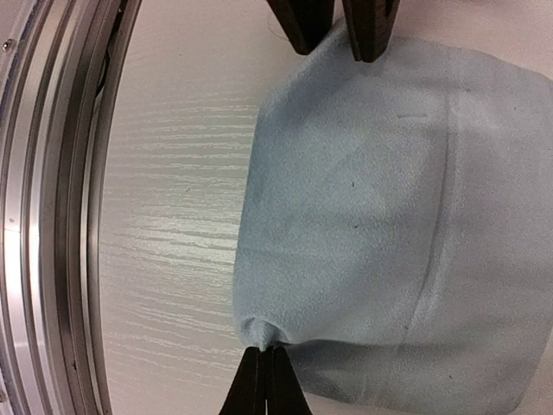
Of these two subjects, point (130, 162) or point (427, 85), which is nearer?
point (427, 85)

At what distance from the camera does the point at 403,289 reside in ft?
0.297

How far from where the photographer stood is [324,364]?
95 mm

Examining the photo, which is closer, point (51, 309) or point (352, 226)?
point (352, 226)

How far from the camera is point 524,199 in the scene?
0.268 ft

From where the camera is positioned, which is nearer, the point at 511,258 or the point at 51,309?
the point at 511,258

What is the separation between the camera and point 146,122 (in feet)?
0.376

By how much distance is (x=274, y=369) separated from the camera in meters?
0.077

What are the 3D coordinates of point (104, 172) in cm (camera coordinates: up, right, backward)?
(1.6, -7.5, -11.9)

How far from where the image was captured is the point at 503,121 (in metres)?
0.084

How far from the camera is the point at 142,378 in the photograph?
11.0 cm

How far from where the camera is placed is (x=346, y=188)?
0.096 metres

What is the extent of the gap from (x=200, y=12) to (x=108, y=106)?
0.061 metres

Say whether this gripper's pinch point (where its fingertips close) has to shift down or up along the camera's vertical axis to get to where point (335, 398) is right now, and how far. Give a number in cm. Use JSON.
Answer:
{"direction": "down", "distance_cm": 1.8}

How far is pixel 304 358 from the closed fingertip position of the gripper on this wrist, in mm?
13

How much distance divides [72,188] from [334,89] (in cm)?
12.8

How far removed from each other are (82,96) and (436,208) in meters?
0.168

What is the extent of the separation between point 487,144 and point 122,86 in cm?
15.5

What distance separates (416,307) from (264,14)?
0.417 feet

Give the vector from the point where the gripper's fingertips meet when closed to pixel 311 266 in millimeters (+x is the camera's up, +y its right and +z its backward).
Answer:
(33, 14, -4)

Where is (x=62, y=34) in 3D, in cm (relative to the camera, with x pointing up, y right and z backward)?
(9.8, -11.7, -11.9)

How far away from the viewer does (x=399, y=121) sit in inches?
3.69

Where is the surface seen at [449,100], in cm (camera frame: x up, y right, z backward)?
(3.9, 6.5, -9.0)

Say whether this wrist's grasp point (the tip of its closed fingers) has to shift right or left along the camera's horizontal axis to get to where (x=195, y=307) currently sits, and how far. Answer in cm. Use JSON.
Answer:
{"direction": "left", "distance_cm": 2.8}
